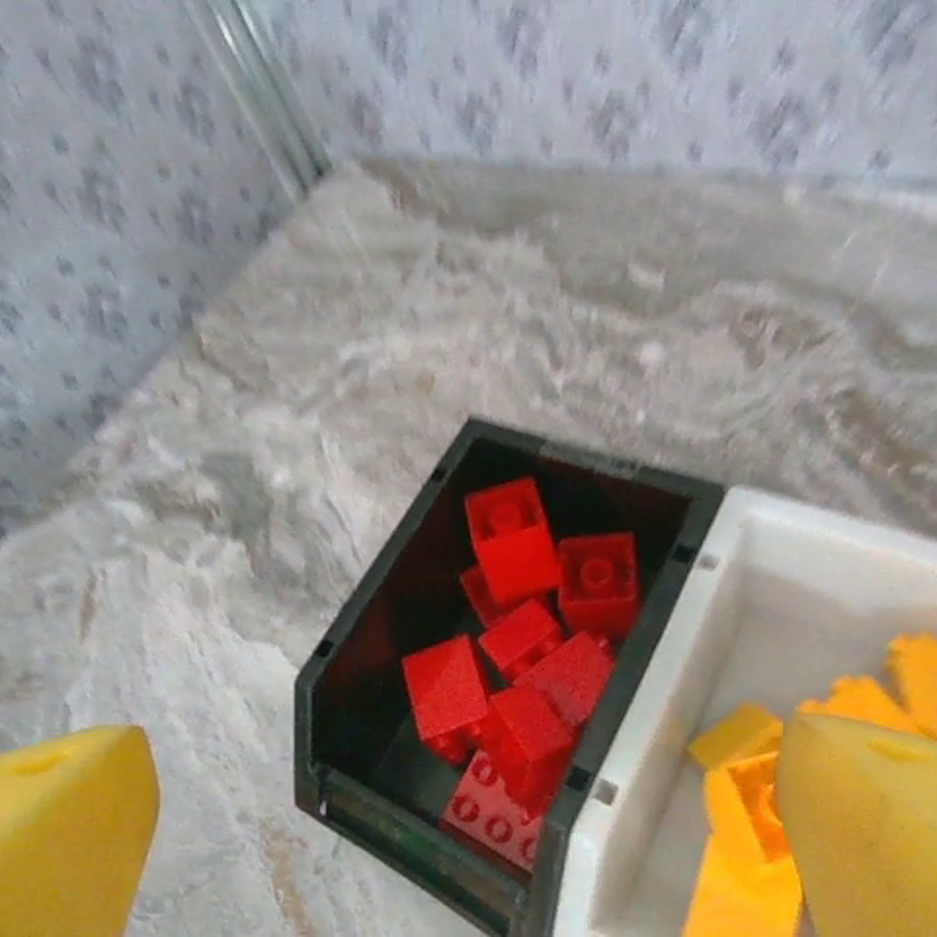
left or right the red lego at 514,545: Right.
the red lego at 514,545 camera distance: 32.6 cm.
